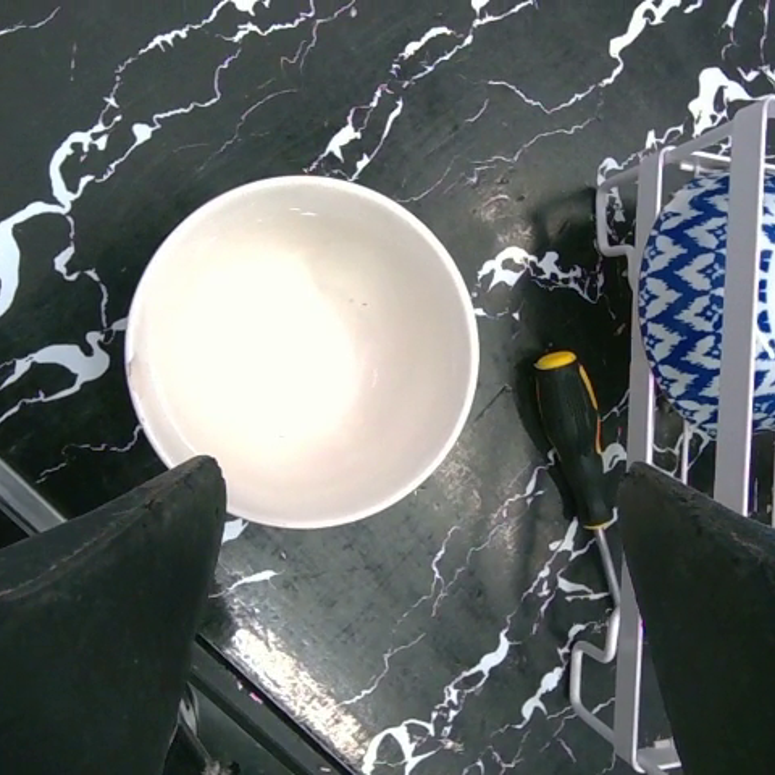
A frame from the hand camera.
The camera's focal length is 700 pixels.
1. If you want to line up with the black-and-yellow-handled screwdriver, is it a left or a right move?
right
2. Compared with the jaws, is the cream-white round bowl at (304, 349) on the left or the right?
left
3. By how much should the gripper move forward to bring its tips level with the cream-white round bowl? No need to be exact. Spell it out.
eleven centimetres
4. Would moving the gripper 20 centimetres in its pointing direction leave it still before the black-and-yellow-handled screwdriver?
no
